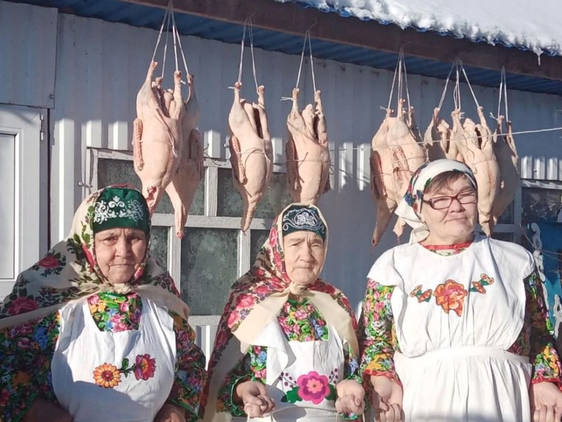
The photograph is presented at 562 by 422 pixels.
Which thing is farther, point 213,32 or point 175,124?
point 213,32

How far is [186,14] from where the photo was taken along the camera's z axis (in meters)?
3.94

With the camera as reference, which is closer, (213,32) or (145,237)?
(145,237)

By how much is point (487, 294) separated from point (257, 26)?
1.71 metres

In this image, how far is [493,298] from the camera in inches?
116

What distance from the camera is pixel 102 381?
264 cm

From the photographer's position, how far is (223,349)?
9.96 feet

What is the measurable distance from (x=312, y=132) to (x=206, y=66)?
0.61m

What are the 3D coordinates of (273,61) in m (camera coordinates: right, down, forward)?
(-0.04, -0.72, 4.54)

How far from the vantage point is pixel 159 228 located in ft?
13.3

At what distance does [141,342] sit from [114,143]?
1384mm

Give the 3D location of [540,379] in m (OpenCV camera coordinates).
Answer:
(0.83, 0.54, 3.03)

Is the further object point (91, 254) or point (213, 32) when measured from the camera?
point (213, 32)

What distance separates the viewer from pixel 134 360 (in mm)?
2681

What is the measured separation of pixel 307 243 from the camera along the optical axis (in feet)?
9.96

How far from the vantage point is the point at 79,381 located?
2630 millimetres

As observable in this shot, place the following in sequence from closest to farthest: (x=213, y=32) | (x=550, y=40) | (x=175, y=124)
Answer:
(x=175, y=124), (x=213, y=32), (x=550, y=40)

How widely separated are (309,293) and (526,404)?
0.77 meters

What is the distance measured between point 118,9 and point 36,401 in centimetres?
182

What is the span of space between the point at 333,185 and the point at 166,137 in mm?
1376

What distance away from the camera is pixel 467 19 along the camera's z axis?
4.67m

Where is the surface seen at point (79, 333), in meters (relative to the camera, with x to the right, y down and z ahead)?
(-0.59, 0.36, 2.67)

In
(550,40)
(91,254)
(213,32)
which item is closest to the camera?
(91,254)
